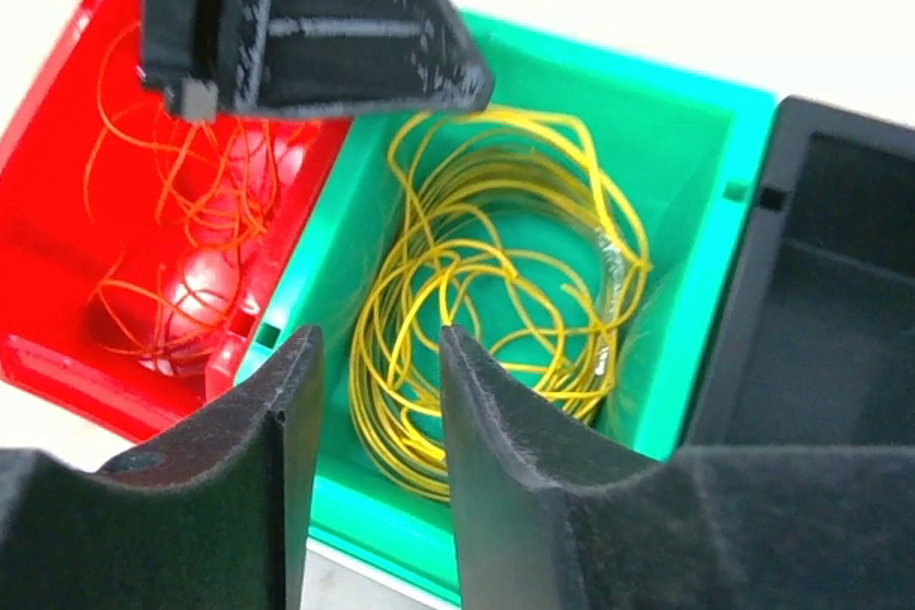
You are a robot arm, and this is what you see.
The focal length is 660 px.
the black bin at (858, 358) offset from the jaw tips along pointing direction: 43 millimetres
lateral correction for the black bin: right by 177 millimetres
